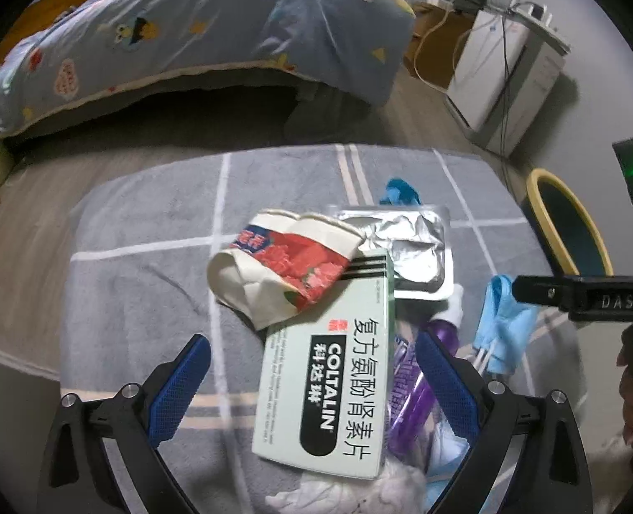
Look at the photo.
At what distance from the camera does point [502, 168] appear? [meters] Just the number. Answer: 0.763
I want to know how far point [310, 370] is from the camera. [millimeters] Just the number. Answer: 124
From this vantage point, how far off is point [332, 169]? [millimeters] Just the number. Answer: 241
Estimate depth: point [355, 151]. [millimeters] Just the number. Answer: 259
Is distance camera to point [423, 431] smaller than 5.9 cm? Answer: No.
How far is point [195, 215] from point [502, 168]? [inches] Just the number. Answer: 41.3
